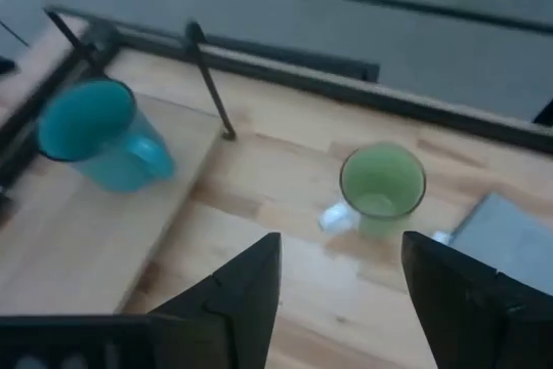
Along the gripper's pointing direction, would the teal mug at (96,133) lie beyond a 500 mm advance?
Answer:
No
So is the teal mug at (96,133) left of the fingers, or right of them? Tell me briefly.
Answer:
To bring the tool in line with the teal mug at (96,133), nudge it left.
